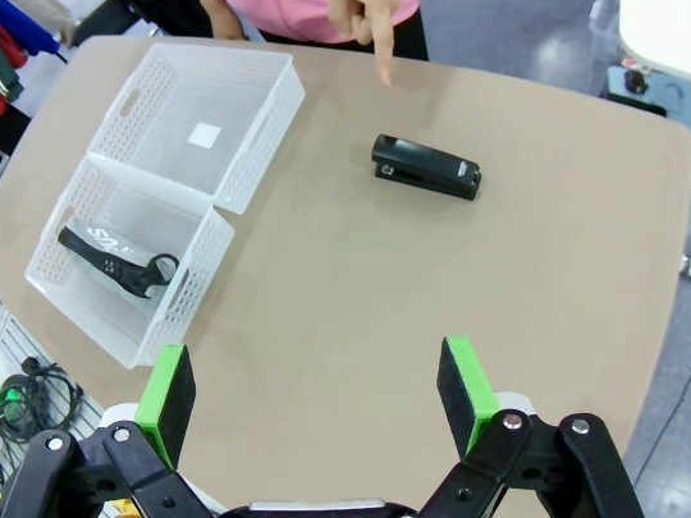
Guess the length of the small black stapler near <426, 166>. Use cm. Leave out the unit.
=> 11.9
I'd like the distance from the camera to the small black stapler near <426, 166>. Use cm. Leave out the unit.
=> 46.6
